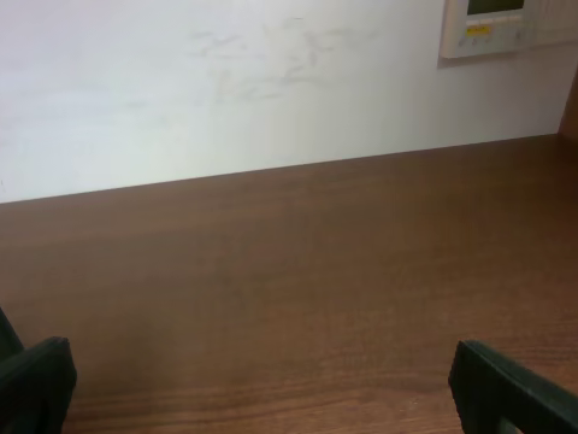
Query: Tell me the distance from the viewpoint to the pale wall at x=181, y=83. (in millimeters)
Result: roughly 550 mm
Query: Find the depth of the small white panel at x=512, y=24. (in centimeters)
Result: roughly 56.1 cm
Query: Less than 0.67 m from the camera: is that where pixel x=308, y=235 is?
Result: yes
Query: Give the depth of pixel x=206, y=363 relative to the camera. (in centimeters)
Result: roughly 30.4 cm
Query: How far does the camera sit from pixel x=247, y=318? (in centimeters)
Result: roughly 34.4 cm
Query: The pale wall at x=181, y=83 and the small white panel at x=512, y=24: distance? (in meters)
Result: roughly 0.472 m
